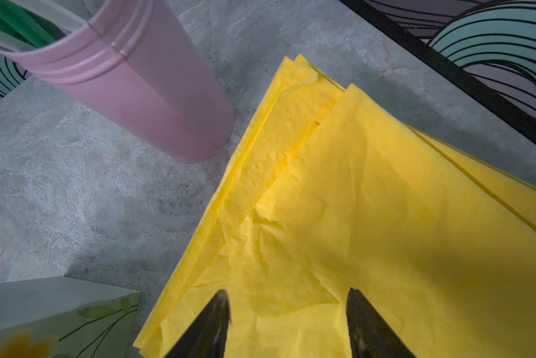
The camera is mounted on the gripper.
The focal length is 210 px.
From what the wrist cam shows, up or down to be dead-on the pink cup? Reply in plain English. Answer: For the fingers to point right at the pink cup, the wrist-cam view says move up.
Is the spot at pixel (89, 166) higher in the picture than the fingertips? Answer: Yes.
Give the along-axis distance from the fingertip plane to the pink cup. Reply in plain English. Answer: Along where the gripper points, the separation between its tips and the pink cup is 92 millimeters.
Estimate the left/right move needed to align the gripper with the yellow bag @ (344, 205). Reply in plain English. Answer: The side-to-side move that centers the gripper on the yellow bag is 42 millimeters right.
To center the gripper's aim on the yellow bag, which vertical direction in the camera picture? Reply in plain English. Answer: Going by the hand-eye camera, the hand must shift toward the yellow bag up.
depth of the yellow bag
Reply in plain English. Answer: Along the camera's viewing axis, the yellow bag is 143 millimeters out.
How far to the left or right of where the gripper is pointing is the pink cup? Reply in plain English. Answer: To line the gripper up with the pink cup, it needs to move 100 millimeters left.
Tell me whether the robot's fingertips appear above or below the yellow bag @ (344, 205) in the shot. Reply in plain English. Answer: The robot's fingertips appear below the yellow bag @ (344, 205) in the shot.
